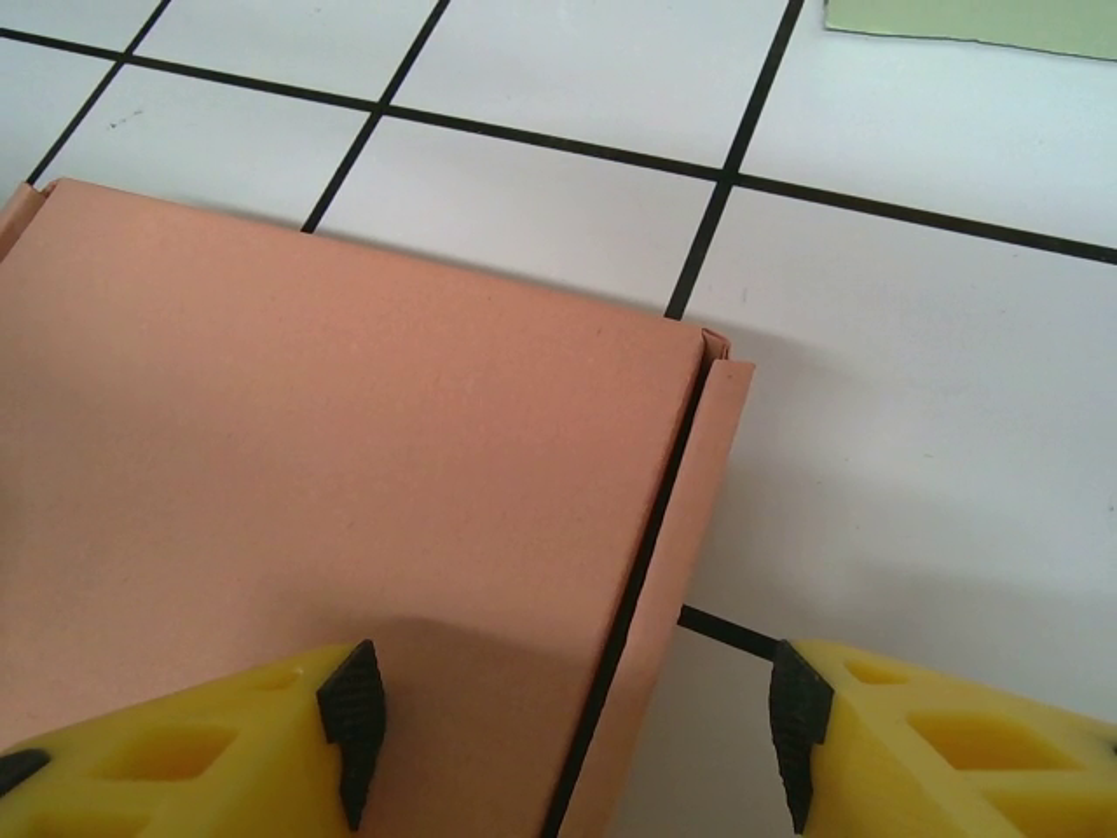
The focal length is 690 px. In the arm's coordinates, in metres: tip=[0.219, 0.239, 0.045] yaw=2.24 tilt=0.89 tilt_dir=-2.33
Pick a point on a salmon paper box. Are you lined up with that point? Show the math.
Salmon paper box: at (285, 440)
Spot straight below the gripper: (573, 680)
Gap right in the image: about -0.046 m
Gap up in the image: about 0.037 m
Image right, in the arm's axes = (cos(yaw), sin(yaw)) = (cos(2.24), sin(2.24)) = (-0.620, 0.784)
Image up, in the arm's axes = (-sin(yaw), cos(yaw)) = (-0.784, -0.620)
Move = gap right * image right + gap up * image up = -0.046 * (-0.620, 0.784) + 0.037 * (-0.784, -0.620) = (0.000, -0.059) m
New position = tip + move = (0.219, 0.239) + (0.000, -0.059) = (0.219, 0.180) m
Length of the move = sqrt(0.000^2 + (-0.059)^2) = 0.059 m
Lined up (within 0.02 m)? 0.059 >= 0.02, so no
